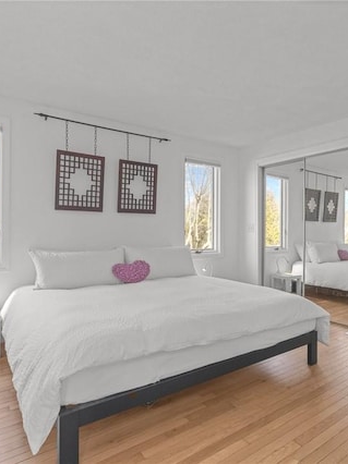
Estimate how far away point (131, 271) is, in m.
3.406
